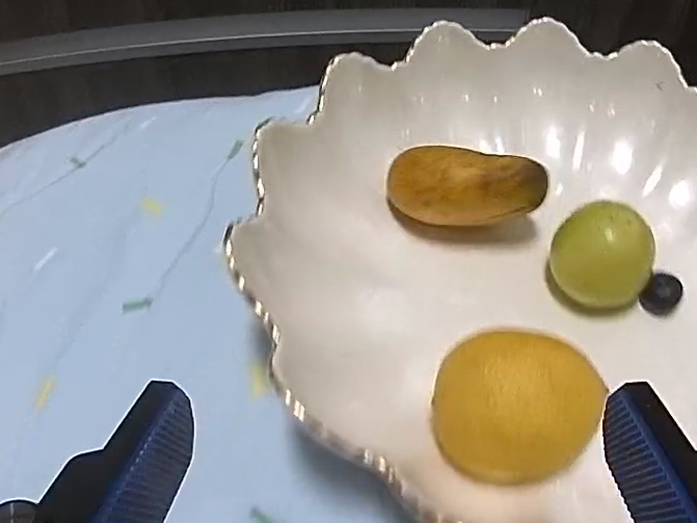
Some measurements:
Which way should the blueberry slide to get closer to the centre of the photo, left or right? left
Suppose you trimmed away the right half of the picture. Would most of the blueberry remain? no
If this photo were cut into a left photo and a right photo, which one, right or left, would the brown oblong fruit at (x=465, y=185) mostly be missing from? left
